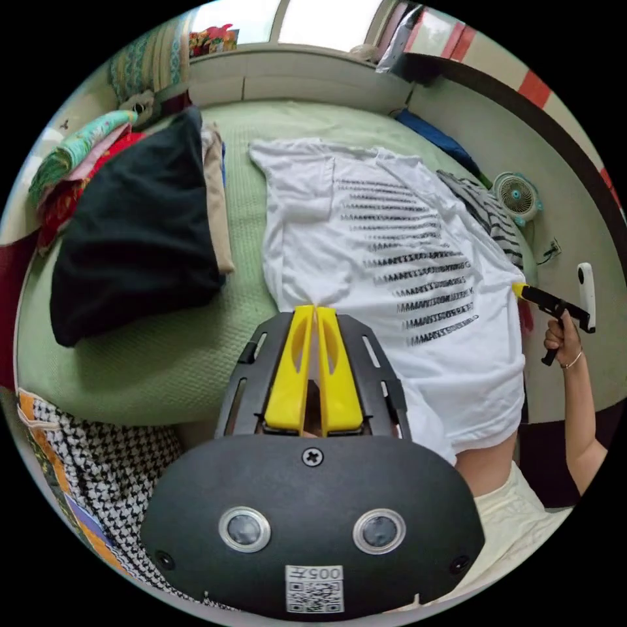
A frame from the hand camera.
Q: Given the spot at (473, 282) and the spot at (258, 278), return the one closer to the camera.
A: spot at (258, 278)
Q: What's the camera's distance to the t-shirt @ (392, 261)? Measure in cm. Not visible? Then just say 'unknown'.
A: 25.3
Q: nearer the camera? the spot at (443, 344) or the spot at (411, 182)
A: spot at (443, 344)
